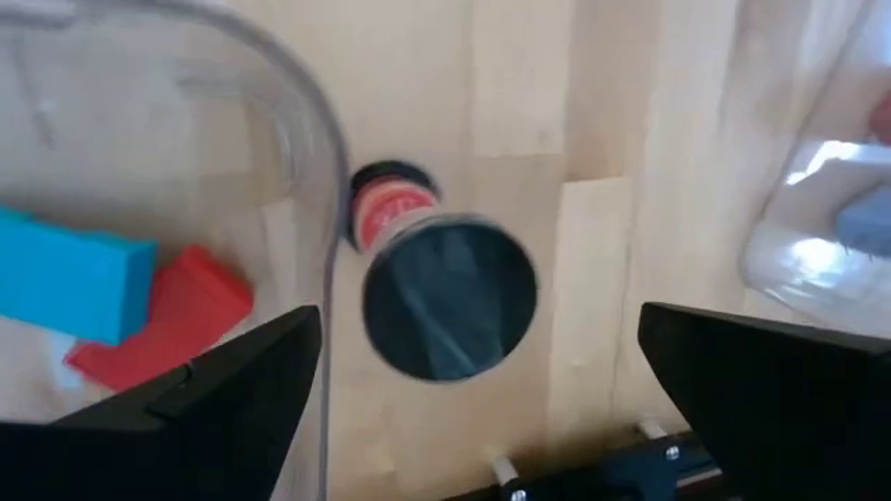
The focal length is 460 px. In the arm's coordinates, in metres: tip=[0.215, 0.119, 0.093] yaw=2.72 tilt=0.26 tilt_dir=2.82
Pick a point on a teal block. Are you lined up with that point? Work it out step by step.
Teal block: pixel (70, 284)
Spot straight below the gripper: (478, 314)
Offset right in the image ≈ -0.122 m
Offset up in the image ≈ -0.007 m, ignoring height (the point only appears above the landing spot because of the viewpoint)
Image right, in the arm's axes = (cos(yaw), sin(yaw)) = (cos(2.72), sin(2.72)) = (-0.912, 0.409)
Image up, in the arm's axes = (-sin(yaw), cos(yaw)) = (-0.409, -0.912)
Move = offset right × image right + offset up × image up = -0.122 × (-0.912, 0.409) + (-0.007) × (-0.409, -0.912) = (0.114, -0.044) m
New position = tip + move = (0.215, 0.119) + (0.114, -0.044) = (0.329, 0.075) m
Length of the move = √(0.114² + (-0.044)²) = 0.122 m
Lined up (within 0.02 m)? 0.122 ≥ 0.02, so no
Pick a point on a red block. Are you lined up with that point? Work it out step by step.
Red block: pixel (164, 323)
Spot straight below the gripper: (478, 314)
Offset right in the image ≈ -0.100 m
Offset up in the image ≈ -0.029 m
Image right, in the arm's axes = (cos(yaw), sin(yaw)) = (cos(2.72), sin(2.72)) = (-0.912, 0.409)
Image up, in the arm's axes = (-sin(yaw), cos(yaw)) = (-0.409, -0.912)
Move = offset right × image right + offset up × image up = -0.100 × (-0.912, 0.409) + (-0.029) × (-0.409, -0.912) = (0.103, -0.014) m
New position = tip + move = (0.215, 0.119) + (0.103, -0.014) = (0.318, 0.105) m
Length of the move = √(0.103² + (-0.014)²) = 0.104 m
Lined up (within 0.02 m)? 0.104 ≥ 0.02, so no
